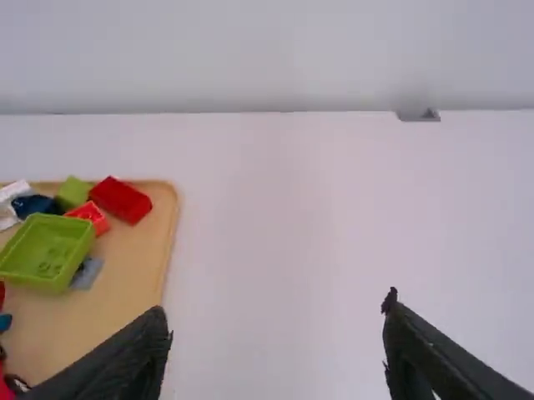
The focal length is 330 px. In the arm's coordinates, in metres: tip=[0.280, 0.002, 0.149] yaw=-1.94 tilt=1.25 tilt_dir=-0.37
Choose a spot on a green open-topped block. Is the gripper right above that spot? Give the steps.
Green open-topped block: at (43, 254)
Where the gripper would land: below the image
Error right in the image ≈ -0.211 m
Error up in the image ≈ 0.134 m
Image right, in the arm's axes = (cos(yaw), sin(yaw)) = (cos(-1.94), sin(-1.94)) = (-0.361, -0.933)
Image up, in the arm's axes = (-sin(yaw), cos(yaw)) = (0.933, -0.361)
Move = error right * image right + error up * image up = -0.211 * (-0.361, -0.933) + 0.134 * (0.933, -0.361) = (0.201, 0.148) m
Target = tip + move = (0.280, 0.002) + (0.201, 0.148) = (0.481, 0.150) m
Length of the move = sqrt(0.201^2 + 0.148^2) = 0.250 m
Lined up (within 0.02 m)? 0.250 >= 0.02, so no
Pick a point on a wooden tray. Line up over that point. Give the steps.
Wooden tray: at (54, 329)
Where the gripper would land: below the image
Error right in the image ≈ -0.192 m
Error up in the image ≈ 0.080 m
Image right, in the arm's axes = (cos(yaw), sin(yaw)) = (cos(-1.94), sin(-1.94)) = (-0.361, -0.933)
Image up, in the arm's axes = (-sin(yaw), cos(yaw)) = (0.933, -0.361)
Move = error right * image right + error up * image up = -0.192 * (-0.361, -0.933) + 0.080 * (0.933, -0.361) = (0.144, 0.150) m
Target = tip + move = (0.280, 0.002) + (0.144, 0.150) = (0.424, 0.152) m
Length of the move = sqrt(0.144^2 + 0.150^2) = 0.208 m
Already lined up (within 0.02 m)? 0.208 >= 0.02, so no
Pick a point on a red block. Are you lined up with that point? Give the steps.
Red block: at (115, 196)
Where the gripper would land: below the image
Error right in the image ≈ -0.175 m
Error up in the image ≈ 0.217 m
Image right, in the arm's axes = (cos(yaw), sin(yaw)) = (cos(-1.94), sin(-1.94)) = (-0.361, -0.933)
Image up, in the arm's axes = (-sin(yaw), cos(yaw)) = (0.933, -0.361)
Move = error right * image right + error up * image up = -0.175 * (-0.361, -0.933) + 0.217 * (0.933, -0.361) = (0.266, 0.085) m
Target = tip + move = (0.280, 0.002) + (0.266, 0.085) = (0.546, 0.087) m
Length of the move = sqrt(0.266^2 + 0.085^2) = 0.279 m
Lined up (within 0.02 m)? 0.279 >= 0.02, so no
